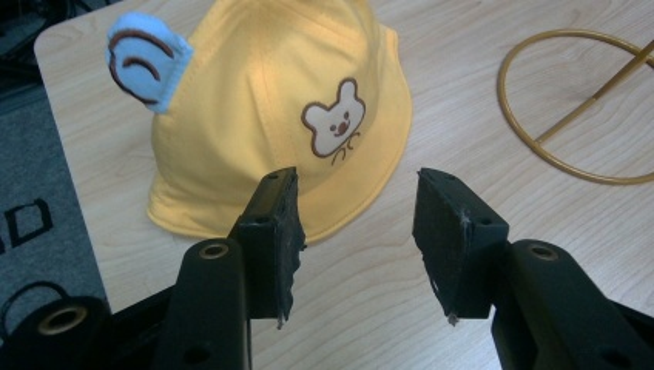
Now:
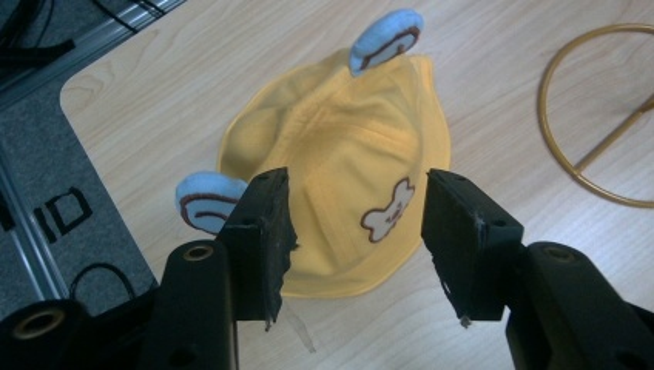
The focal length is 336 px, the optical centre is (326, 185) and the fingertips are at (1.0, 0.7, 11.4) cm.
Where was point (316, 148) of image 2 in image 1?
[263, 34]
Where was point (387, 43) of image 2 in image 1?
out of view
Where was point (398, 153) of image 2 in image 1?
[345, 49]
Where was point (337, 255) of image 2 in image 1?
[273, 151]
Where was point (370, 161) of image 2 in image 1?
[318, 55]
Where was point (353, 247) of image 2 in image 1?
[294, 148]
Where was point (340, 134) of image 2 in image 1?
[288, 24]
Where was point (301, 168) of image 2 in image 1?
[243, 50]
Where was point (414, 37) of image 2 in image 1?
out of view
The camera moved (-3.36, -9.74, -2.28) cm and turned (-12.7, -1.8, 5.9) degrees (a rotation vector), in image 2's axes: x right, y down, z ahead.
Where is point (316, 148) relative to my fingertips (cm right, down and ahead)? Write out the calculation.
In image 1: (263, 34)
Lens distortion: small
Without the rotation = (263, 34) rotated by (12.7, 1.8, -5.9) degrees = (245, -57)
Parallax in y = -57 - 148 = -205 px
Pixels from centre = -57 - 185 = -242 px
Depth = (focal length * move down - pixels from centre * move ahead) / parallax = (336 * (-9.74) - (-242) * (-2.28)) / (-205) = (-3272.64 - 551.76) / (-205) = -3824.4 / (-205) = 18.7 cm
Right of the camera = (x - centre x) * depth / focal length = (316 - 326) * 18.7 / 336 = -0.6 cm
Down from the camera = (y - centre y) * depth / focal length = (148 - 185) * 18.7 / 336 = -2.1 cm
Offset = (right, down, depth) - fingertips = (-0.6, -2.1, 18.7) - (1.0, 0.7, 11.4) = (-1.6, -2.8, 7.3) cm
Is that point where the fingertips would close? no
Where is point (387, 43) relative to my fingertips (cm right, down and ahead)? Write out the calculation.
In image 1: out of view, so can't triangulate
Estimated depth ~ 15.5 cm
Right of the camera = (x - centre x) * depth / focal length = (387 - 326) * 15.5 / 336 = 2.8 cm
Down from the camera = (y - centre y) * depth / focal length = (43 - 185) * 15.5 / 336 = -6.6 cm
Offset = (right, down, depth) - fingertips = (2.8, -6.6, 15.5) - (1.0, 0.7, 11.4) = (1.8, -7.3, 4.1) cm
Is that point where the fingertips would close? no
